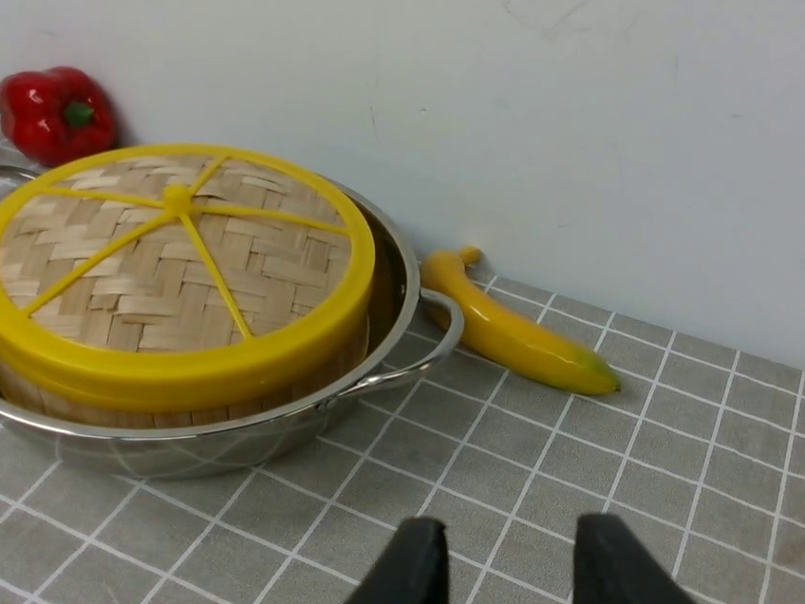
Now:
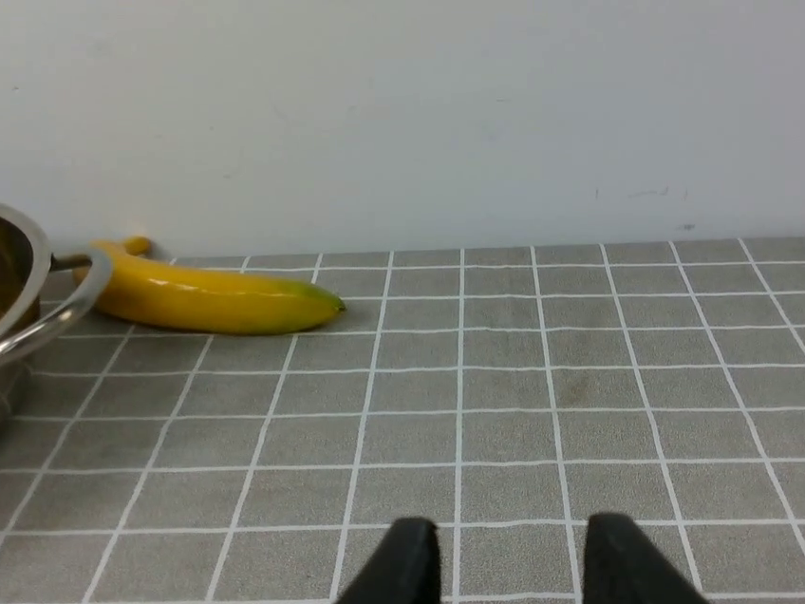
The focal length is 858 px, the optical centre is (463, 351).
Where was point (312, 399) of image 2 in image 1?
[572, 468]
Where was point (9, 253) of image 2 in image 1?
[388, 273]
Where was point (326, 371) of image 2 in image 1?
[589, 444]
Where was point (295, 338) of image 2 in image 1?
[572, 398]
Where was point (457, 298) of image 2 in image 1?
[717, 406]
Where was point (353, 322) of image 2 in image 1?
[622, 398]
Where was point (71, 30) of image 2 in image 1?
[482, 83]
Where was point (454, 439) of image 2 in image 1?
[675, 556]
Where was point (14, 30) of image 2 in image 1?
[437, 69]
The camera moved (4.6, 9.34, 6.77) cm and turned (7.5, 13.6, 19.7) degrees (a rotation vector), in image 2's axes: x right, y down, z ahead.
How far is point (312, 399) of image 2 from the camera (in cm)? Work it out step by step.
Match in image 1: (572, 468)
Lens distortion: small
Without the rotation = (572, 468) rotated by (-7.5, -13.6, -19.7) degrees = (425, 572)
Disparity in y = 572 - 399 = 173 px
Pixels from centre = 572 - 351 = 221 px
Depth = (focal length * move down - pixels from centre * move ahead) / disparity = (858 * 9.34 - 221 * 6.77) / 173 = (8013.72 - 1496.17) / 173 = 6517.55 / 173 = 37.7 cm
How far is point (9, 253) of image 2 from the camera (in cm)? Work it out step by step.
Match in image 1: (388, 273)
Lens distortion: small
Without the rotation = (388, 273) rotated by (-7.5, -13.6, -19.7) degrees = (175, 450)
Disparity in y = 450 - 253 = 197 px
Pixels from centre = 450 - 351 = 99 px
Depth = (focal length * move down - pixels from centre * move ahead) / disparity = (858 * 9.34 - 99 * 6.77) / 197 = (8013.72 - 670.23) / 197 = 7343.49 / 197 = 37.3 cm
